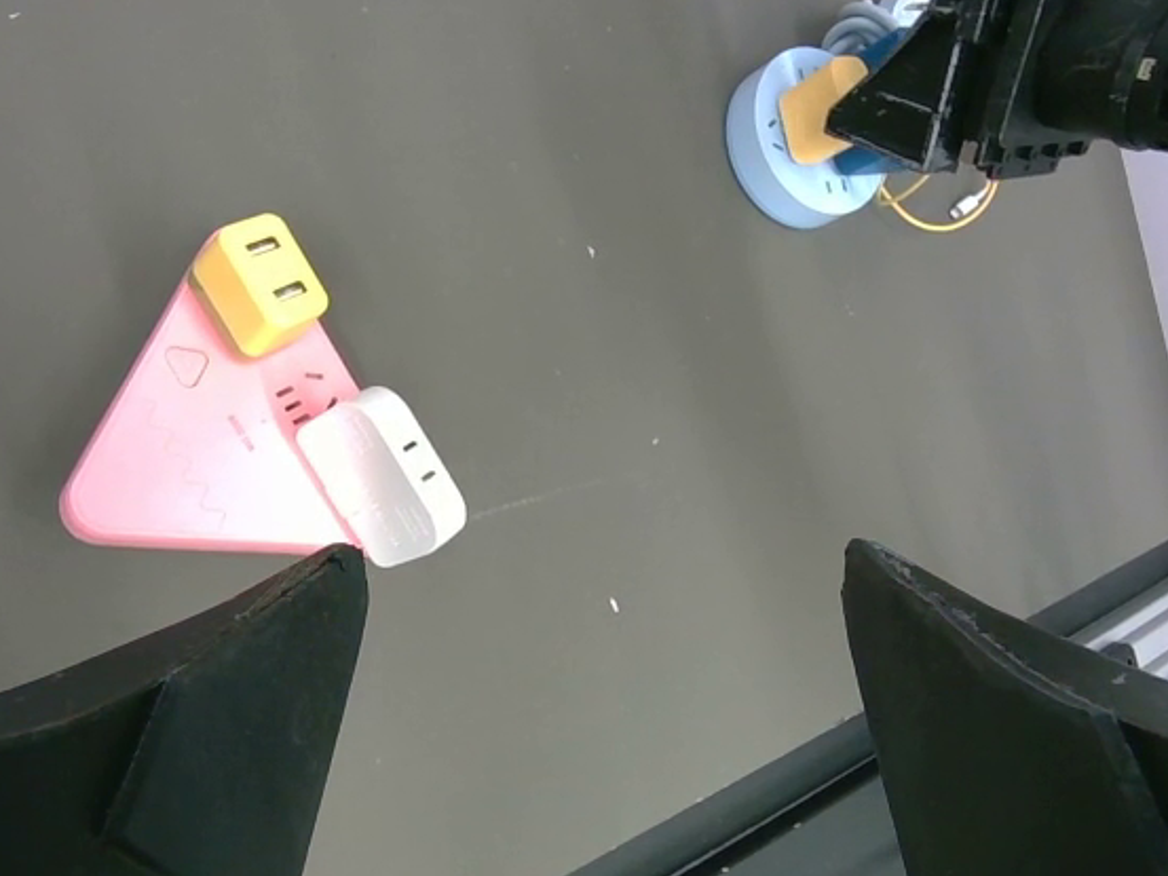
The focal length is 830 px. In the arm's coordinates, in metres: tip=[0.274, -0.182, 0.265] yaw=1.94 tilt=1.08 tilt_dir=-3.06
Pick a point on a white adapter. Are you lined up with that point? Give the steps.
White adapter: at (366, 448)
Spot straight below the gripper: (345, 568)
Error right in the picture ~ -0.009 m, ignoring height (the point only appears right of the landing spot because of the viewpoint)
Error up in the picture ~ 0.043 m
Picture right, in the arm's axes = (cos(yaw), sin(yaw)) = (cos(1.94), sin(1.94)) = (-0.361, 0.933)
Picture up, in the arm's axes = (-sin(yaw), cos(yaw)) = (-0.933, -0.361)
Move = error right * picture right + error up * picture up = -0.009 * (-0.361, 0.933) + 0.043 * (-0.933, -0.361) = (-0.037, -0.024) m
Goal = tip + move = (0.274, -0.182) + (-0.037, -0.024) = (0.237, -0.206) m
Length of the move = sqrt((-0.037)**2 + (-0.024)**2) = 0.044 m
Lined up (within 0.02 m)? 0.044 >= 0.02, so no
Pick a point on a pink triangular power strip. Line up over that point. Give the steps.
Pink triangular power strip: at (189, 465)
Spot straight below the gripper: (345, 568)
Error right in the picture ~ -0.067 m
Error up in the picture ~ 0.037 m
Picture right, in the arm's axes = (cos(yaw), sin(yaw)) = (cos(1.94), sin(1.94)) = (-0.361, 0.933)
Picture up, in the arm's axes = (-sin(yaw), cos(yaw)) = (-0.933, -0.361)
Move = error right * picture right + error up * picture up = -0.067 * (-0.361, 0.933) + 0.037 * (-0.933, -0.361) = (-0.010, -0.076) m
Goal = tip + move = (0.274, -0.182) + (-0.010, -0.076) = (0.264, -0.258) m
Length of the move = sqrt((-0.010)**2 + (-0.076)**2) = 0.077 m
Already lined up (within 0.02 m)? 0.077 >= 0.02, so no
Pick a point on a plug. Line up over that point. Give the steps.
Plug: at (254, 279)
Spot straight below the gripper: (345, 568)
Error right in the picture ~ -0.051 m
Error up in the picture ~ 0.099 m
Picture right, in the arm's axes = (cos(yaw), sin(yaw)) = (cos(1.94), sin(1.94)) = (-0.361, 0.933)
Picture up, in the arm's axes = (-sin(yaw), cos(yaw)) = (-0.933, -0.361)
Move = error right * picture right + error up * picture up = -0.051 * (-0.361, 0.933) + 0.099 * (-0.933, -0.361) = (-0.074, -0.083) m
Goal = tip + move = (0.274, -0.182) + (-0.074, -0.083) = (0.200, -0.265) m
Length of the move = sqrt((-0.074)**2 + (-0.083)**2) = 0.111 m
Already lined up (within 0.02 m)? 0.111 >= 0.02, so no
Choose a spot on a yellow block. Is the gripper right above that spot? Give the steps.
Yellow block: at (803, 106)
Spot straight below the gripper: (345, 568)
Error right in the picture ~ 0.220 m
Error up in the picture ~ 0.249 m
Picture right, in the arm's axes = (cos(yaw), sin(yaw)) = (cos(1.94), sin(1.94)) = (-0.361, 0.933)
Picture up, in the arm's axes = (-sin(yaw), cos(yaw)) = (-0.933, -0.361)
Move = error right * picture right + error up * picture up = 0.220 * (-0.361, 0.933) + 0.249 * (-0.933, -0.361) = (-0.312, 0.115) m
Goal = tip + move = (0.274, -0.182) + (-0.312, 0.115) = (-0.038, -0.067) m
Length of the move = sqrt((-0.312)**2 + 0.115**2) = 0.333 m
Lined up (within 0.02 m)? 0.333 >= 0.02, so no
